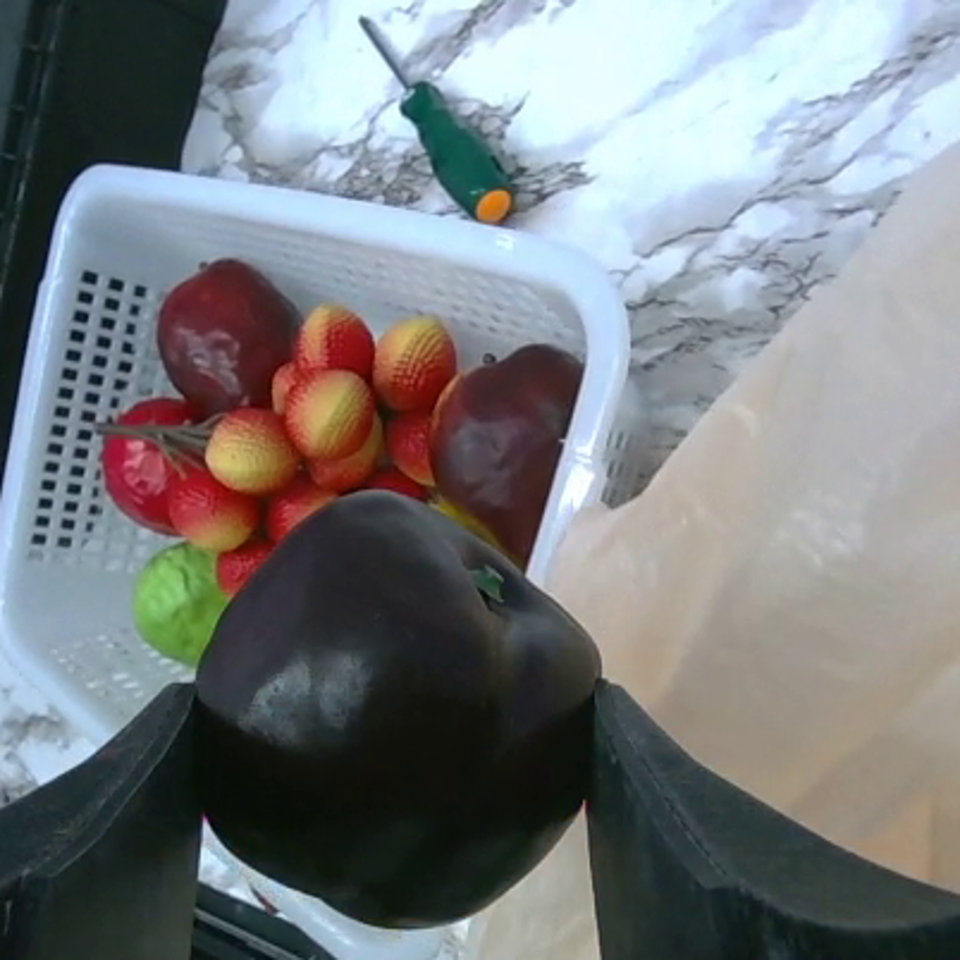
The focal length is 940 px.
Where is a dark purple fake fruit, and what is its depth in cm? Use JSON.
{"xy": [392, 705], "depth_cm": 11.6}
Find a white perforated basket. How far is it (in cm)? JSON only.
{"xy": [70, 407], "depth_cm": 50.4}
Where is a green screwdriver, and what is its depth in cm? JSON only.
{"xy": [452, 146], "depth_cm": 42.3}
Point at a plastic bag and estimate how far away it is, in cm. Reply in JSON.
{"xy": [918, 595], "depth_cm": 15.8}
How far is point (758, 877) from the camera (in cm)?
7.2
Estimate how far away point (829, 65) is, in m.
0.34
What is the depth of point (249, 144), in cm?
54.5
